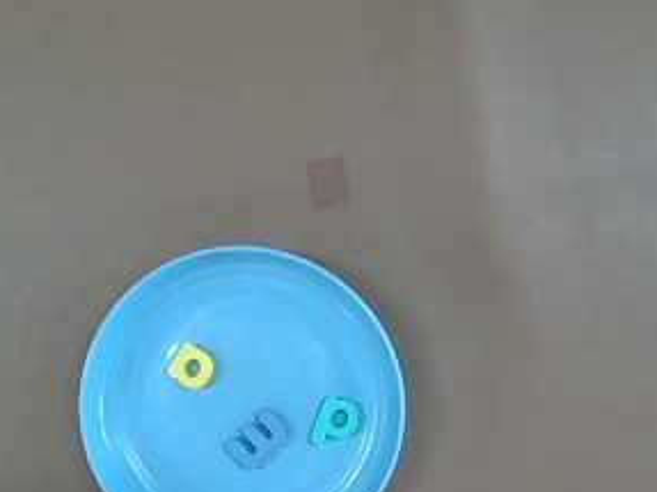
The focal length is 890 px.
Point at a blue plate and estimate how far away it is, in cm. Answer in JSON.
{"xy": [138, 474], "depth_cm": 55.5}
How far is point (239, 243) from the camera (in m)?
0.55
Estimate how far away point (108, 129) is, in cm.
55.1
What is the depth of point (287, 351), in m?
0.55
